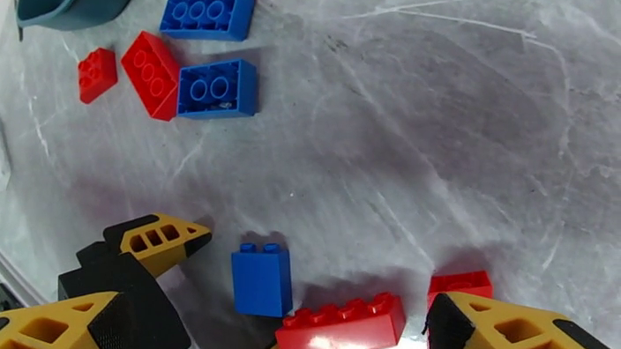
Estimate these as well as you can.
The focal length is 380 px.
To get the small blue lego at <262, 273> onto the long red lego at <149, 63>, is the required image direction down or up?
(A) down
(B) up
B
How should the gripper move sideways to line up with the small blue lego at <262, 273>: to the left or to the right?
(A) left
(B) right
A
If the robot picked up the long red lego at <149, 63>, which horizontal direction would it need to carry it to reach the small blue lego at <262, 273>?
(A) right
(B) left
A
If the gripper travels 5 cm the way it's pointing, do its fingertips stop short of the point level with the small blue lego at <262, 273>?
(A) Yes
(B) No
A
